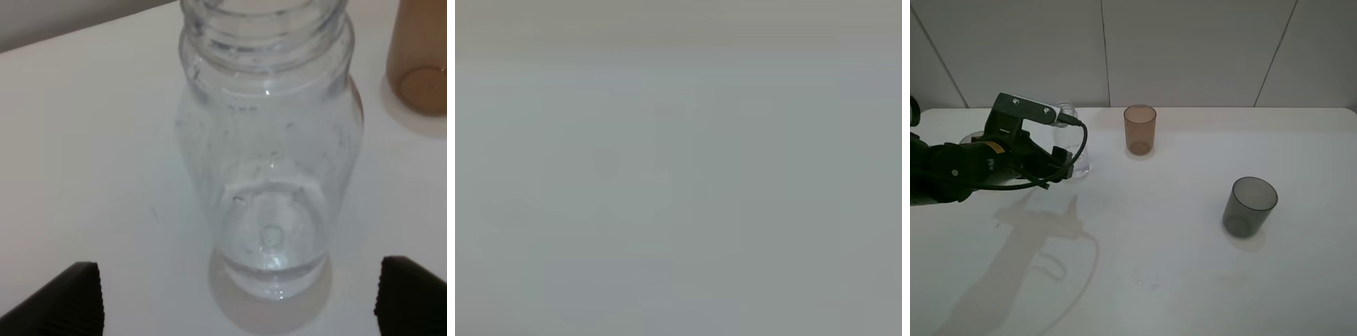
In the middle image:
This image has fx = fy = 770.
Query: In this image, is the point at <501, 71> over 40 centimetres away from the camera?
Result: Yes
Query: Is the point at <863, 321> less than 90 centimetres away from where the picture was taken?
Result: Yes
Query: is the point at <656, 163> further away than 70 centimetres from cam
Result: No
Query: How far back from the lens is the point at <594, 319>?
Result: 41.3 centimetres
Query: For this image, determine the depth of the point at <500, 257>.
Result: 43.6 centimetres
